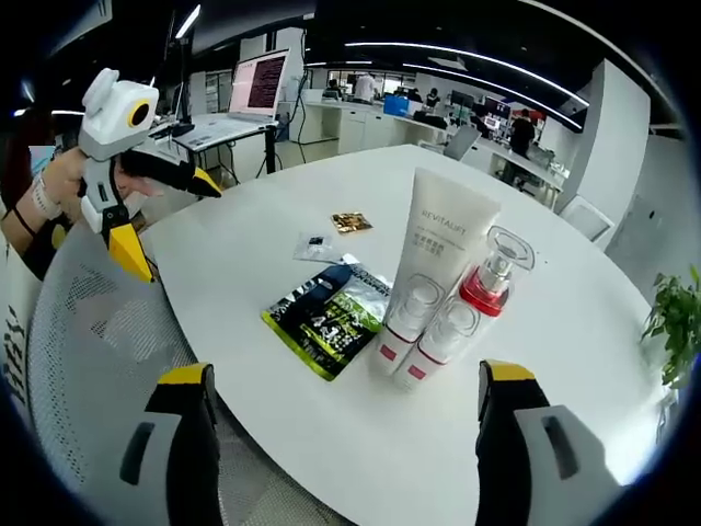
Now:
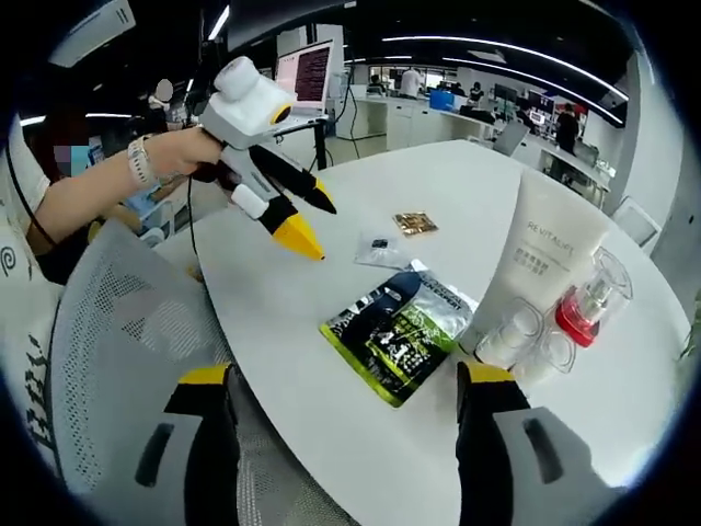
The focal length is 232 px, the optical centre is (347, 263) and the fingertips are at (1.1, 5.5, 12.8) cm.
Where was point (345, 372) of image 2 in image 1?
[283, 352]
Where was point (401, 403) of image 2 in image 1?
[334, 377]
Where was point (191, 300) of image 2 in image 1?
[148, 301]
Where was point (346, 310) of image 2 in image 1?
[284, 299]
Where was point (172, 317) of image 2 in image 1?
[132, 317]
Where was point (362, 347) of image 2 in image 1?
[297, 330]
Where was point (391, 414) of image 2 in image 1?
[325, 388]
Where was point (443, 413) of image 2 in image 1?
[374, 385]
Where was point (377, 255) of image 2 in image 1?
[313, 251]
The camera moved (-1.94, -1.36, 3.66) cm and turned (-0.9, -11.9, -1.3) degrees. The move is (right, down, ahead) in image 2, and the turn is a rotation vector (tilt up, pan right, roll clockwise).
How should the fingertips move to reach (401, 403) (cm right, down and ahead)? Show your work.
Match in image 1: (334, 377)
Lens distortion: too large to triangulate
Estimated depth ≈ 17.6 cm
Right of the camera ≈ 4.8 cm
Down from the camera ≈ 12.5 cm
From the fingertips = (right, down, depth) − fingertips = (4.8, 12.5, 17.6) − (1.1, 5.5, 12.8) = (3.7, 7.0, 4.8) cm
Between the fingers? no
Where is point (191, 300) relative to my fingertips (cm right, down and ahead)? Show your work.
Match in image 1: (148, 301)
Lens distortion: too large to triangulate
Estimated depth ≈ 25.6 cm
Right of the camera ≈ -20.9 cm
Down from the camera ≈ 4.9 cm
From the fingertips = (right, down, depth) − fingertips = (-20.9, 4.9, 25.6) − (1.1, 5.5, 12.8) = (-22.0, -0.6, 12.8) cm
Between the fingers? no
